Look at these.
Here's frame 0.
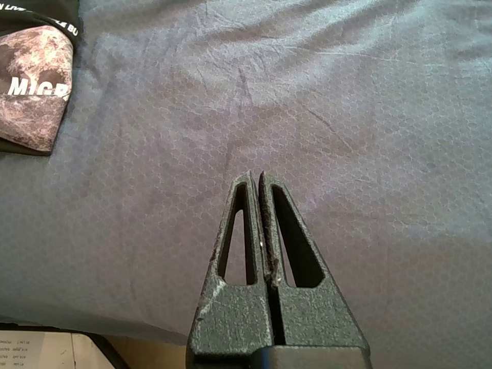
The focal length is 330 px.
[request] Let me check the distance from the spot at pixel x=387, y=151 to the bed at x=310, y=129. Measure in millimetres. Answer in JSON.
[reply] {"answer_mm": 67}
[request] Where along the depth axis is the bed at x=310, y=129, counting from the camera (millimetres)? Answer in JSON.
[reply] {"answer_mm": 280}
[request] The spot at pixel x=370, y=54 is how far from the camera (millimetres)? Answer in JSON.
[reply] {"answer_mm": 314}
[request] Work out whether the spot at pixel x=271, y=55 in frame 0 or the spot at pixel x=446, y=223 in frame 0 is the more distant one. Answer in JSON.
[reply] {"answer": "spot at pixel x=271, y=55 in frame 0"}
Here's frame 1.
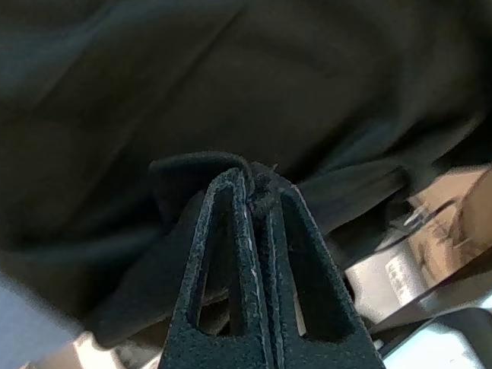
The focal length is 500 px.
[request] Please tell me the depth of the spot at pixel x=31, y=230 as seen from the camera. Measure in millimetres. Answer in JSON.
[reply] {"answer_mm": 189}
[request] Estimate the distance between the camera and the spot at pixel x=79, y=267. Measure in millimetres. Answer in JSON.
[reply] {"answer_mm": 196}
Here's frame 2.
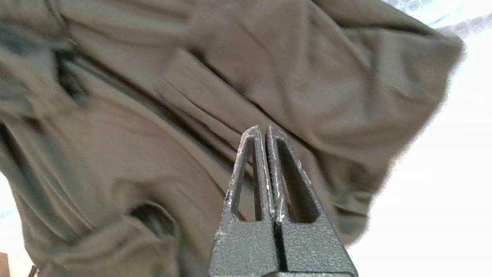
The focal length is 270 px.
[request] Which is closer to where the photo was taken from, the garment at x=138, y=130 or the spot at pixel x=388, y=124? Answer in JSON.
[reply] {"answer": "spot at pixel x=388, y=124"}
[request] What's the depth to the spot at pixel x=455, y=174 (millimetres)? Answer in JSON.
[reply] {"answer_mm": 196}
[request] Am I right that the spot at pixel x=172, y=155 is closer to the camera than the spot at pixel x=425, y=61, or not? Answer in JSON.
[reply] {"answer": false}
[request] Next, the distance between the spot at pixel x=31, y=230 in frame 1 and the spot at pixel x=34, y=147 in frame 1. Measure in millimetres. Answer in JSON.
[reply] {"answer_mm": 36}
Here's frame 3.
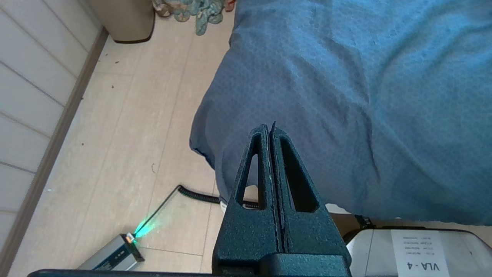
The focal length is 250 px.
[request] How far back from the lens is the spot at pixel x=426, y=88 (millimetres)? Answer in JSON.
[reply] {"answer_mm": 276}
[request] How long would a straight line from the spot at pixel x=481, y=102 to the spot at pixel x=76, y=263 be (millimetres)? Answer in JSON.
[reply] {"answer_mm": 1134}
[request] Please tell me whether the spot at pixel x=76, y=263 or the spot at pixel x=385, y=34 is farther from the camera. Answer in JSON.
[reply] {"answer": "spot at pixel x=76, y=263"}
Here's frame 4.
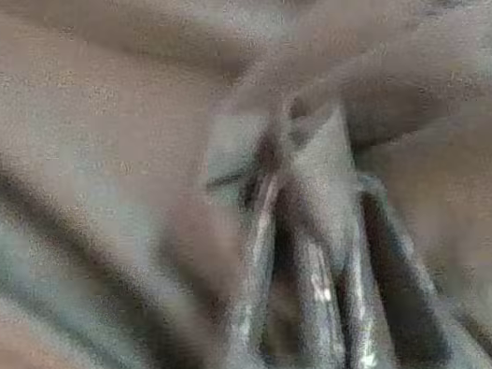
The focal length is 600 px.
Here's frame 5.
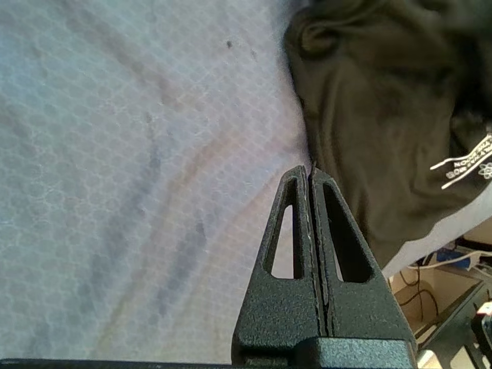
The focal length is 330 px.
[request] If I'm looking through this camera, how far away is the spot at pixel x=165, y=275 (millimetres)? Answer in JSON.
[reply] {"answer_mm": 216}
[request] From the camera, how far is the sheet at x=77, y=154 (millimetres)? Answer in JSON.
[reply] {"answer_mm": 184}
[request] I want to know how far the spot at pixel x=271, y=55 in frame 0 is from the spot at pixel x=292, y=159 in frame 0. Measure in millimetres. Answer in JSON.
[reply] {"answer_mm": 106}
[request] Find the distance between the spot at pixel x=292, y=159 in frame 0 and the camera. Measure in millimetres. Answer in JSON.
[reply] {"answer_mm": 270}
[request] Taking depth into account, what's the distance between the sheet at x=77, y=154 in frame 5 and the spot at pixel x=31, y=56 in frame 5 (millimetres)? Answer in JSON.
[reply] {"answer_mm": 50}
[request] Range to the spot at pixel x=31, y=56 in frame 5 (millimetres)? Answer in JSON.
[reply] {"answer_mm": 169}
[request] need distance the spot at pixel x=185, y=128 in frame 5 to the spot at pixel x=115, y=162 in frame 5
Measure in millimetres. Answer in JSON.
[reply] {"answer_mm": 48}
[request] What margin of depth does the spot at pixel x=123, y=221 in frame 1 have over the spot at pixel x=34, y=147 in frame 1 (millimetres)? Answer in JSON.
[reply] {"answer_mm": 27}
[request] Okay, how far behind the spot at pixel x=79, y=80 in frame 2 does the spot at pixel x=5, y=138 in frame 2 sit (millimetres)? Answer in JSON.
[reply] {"answer_mm": 35}
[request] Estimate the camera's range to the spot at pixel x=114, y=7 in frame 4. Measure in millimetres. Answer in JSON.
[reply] {"answer_mm": 135}
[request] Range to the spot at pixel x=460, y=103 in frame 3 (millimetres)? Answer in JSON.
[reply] {"answer_mm": 272}
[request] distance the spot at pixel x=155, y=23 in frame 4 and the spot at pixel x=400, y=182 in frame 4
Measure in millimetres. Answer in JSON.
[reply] {"answer_mm": 64}
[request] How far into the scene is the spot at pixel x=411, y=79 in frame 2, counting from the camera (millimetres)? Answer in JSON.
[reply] {"answer_mm": 176}
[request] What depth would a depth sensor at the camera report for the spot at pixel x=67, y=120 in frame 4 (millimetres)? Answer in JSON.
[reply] {"answer_mm": 140}
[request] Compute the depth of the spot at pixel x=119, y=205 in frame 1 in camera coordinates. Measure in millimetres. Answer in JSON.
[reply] {"answer_mm": 200}
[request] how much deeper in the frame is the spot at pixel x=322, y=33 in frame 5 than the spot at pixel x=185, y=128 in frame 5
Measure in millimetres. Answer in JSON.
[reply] {"answer_mm": 40}
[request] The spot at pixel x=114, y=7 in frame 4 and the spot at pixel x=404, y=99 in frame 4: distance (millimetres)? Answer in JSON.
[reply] {"answer_mm": 67}
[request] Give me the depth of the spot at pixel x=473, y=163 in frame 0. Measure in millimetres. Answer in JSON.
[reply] {"answer_mm": 285}
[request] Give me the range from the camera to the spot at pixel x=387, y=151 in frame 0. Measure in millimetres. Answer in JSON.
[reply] {"answer_mm": 281}
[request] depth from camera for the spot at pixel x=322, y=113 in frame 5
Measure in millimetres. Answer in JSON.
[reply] {"answer_mm": 261}
